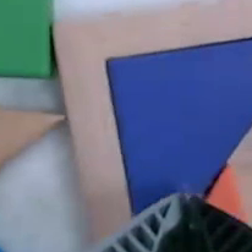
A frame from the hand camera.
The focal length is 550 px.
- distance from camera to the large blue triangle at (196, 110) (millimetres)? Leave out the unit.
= 124
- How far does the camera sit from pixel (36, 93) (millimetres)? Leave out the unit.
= 132
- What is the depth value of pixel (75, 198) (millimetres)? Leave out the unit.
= 134
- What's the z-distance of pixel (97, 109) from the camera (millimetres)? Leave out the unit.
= 126
